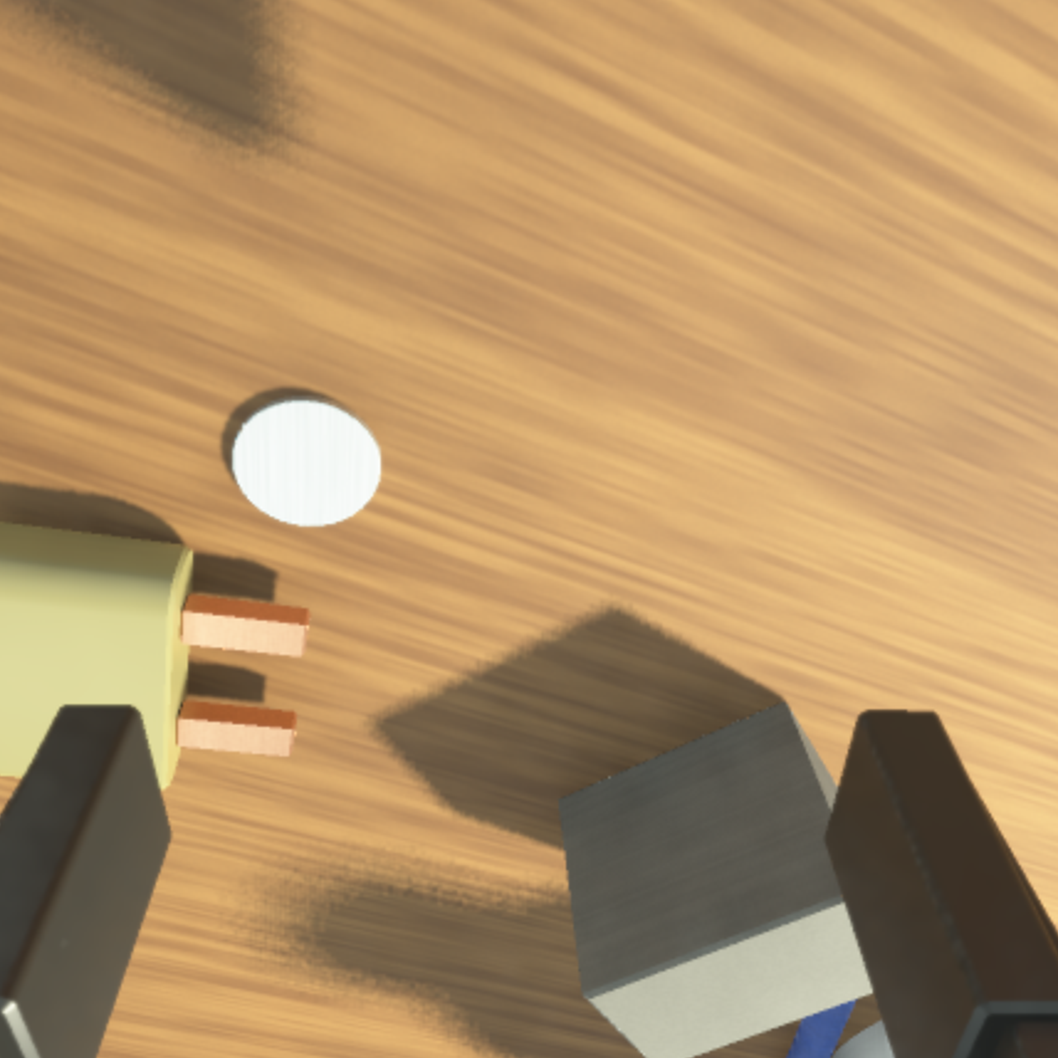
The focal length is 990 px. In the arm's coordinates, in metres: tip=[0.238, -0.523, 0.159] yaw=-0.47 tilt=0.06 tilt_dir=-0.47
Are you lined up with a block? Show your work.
Block: at (710, 891)
Spot straight below the gripper: (477, 427)
Offset right in the image ≈ 0.035 m
Offset up in the image ≈ -0.067 m
Image right, in the arm's axes = (cos(yaw), sin(yaw)) = (cos(-0.47), sin(-0.47)) = (0.892, -0.453)
Image up, in the arm's axes = (-sin(yaw), cos(yaw)) = (0.453, 0.892)
Move = offset right × image right + offset up × image up = 0.035 × (0.892, -0.453) + (-0.067) × (0.453, 0.892) = (0.001, -0.076) m
Target = tip + move = (0.238, -0.523) + (0.001, -0.076) = (0.239, -0.599) m
Length of the move = √(0.001² + (-0.076)²) = 0.076 m
Lined up (within 0.02 m)? 0.076 ≥ 0.02, so no
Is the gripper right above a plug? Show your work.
Plug: at (102, 643)
Spot straight below the gripper: (477, 427)
Offset right in the image ≈ -0.054 m
Offset up in the image ≈ -0.026 m
Image right, in the arm's axes = (cos(yaw), sin(yaw)) = (cos(-0.47), sin(-0.47)) = (0.892, -0.453)
Image up, in the arm's axes = (-sin(yaw), cos(yaw)) = (0.453, 0.892)
Move = offset right × image right + offset up × image up = -0.054 × (0.892, -0.453) + (-0.026) × (0.453, 0.892) = (-0.060, 0.001) m
Target = tip + move = (0.238, -0.523) + (-0.060, 0.001) = (0.178, -0.522) m
Length of the move = √((-0.060)² + 0.001²) = 0.060 m
Lined up (within 0.02 m)? 0.060 ≥ 0.02, so no
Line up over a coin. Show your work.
Coin: at (307, 461)
Spot straight below the gripper: (477, 427)
Offset right in the image ≈ -0.024 m
Offset up in the image ≈ -0.003 m
Image right, in the arm's axes = (cos(yaw), sin(yaw)) = (cos(-0.47), sin(-0.47)) = (0.892, -0.453)
Image up, in the arm's axes = (-sin(yaw), cos(yaw)) = (0.453, 0.892)
Move = offset right × image right + offset up × image up = -0.024 × (0.892, -0.453) + (-0.003) × (0.453, 0.892) = (-0.023, 0.008) m
Target = tip + move = (0.238, -0.523) + (-0.023, 0.008) = (0.215, -0.515) m
Length of the move = √((-0.023)² + 0.008²) = 0.024 m
Lined up already (within 0.02 m)? 0.024 ≥ 0.02, so no
